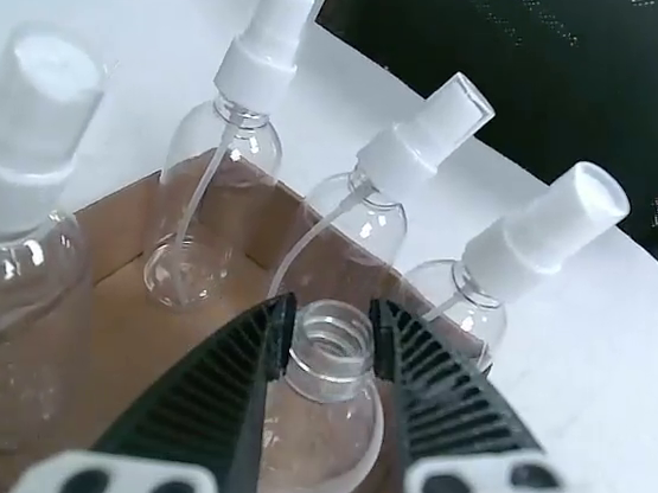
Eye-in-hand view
Input: What depth would a depth sensor at the camera report for the spot at (129, 239)? Use inches. Round it. Format: JSON
Output: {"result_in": 11}
Input: Determine whether the spot at (95, 242) or the spot at (280, 313) is closer to the camera. Format: JSON
Output: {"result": "spot at (280, 313)"}
Input: Say which is more distant from the camera: the spot at (602, 306) or the spot at (181, 382). Format: JSON
Output: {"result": "spot at (602, 306)"}
Input: Compute the depth of the spot at (158, 343) in camera coordinates. Use inches. Round it. Format: JSON
Output: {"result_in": 10}
Input: what depth is the spot at (523, 472) at
Use inches. Round it. Format: JSON
Output: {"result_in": 3}
